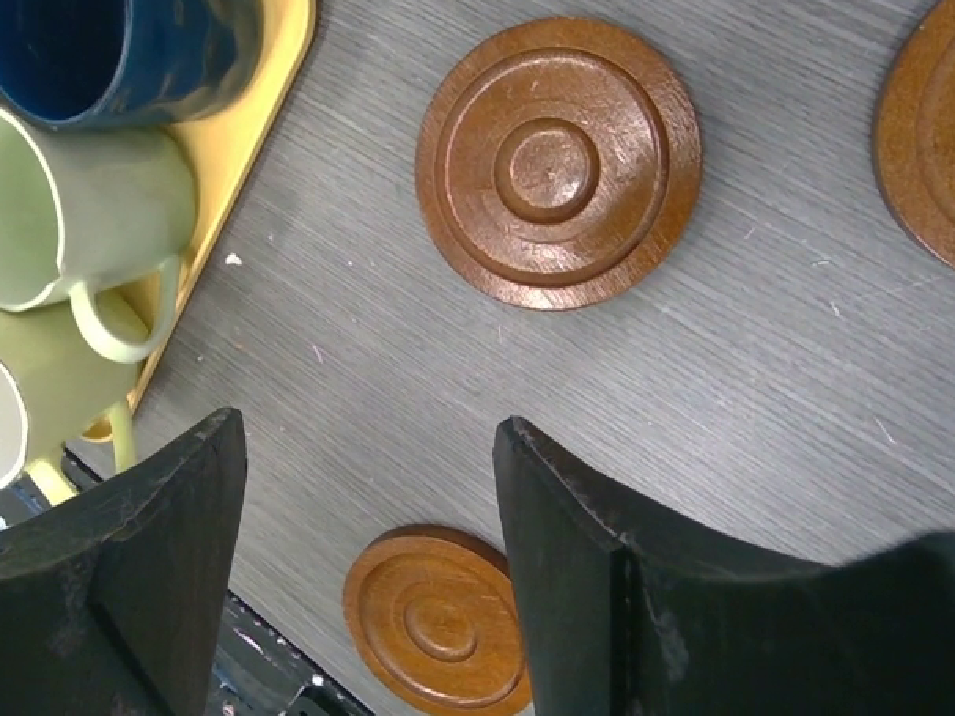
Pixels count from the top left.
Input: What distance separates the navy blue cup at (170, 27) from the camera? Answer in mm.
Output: 249 mm.
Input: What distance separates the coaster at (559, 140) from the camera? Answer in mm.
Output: 260 mm.
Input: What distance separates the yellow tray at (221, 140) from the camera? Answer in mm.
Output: 333 mm.
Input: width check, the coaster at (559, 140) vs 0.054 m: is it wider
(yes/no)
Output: Yes.
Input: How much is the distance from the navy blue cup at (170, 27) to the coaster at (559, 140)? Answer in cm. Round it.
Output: 15 cm.
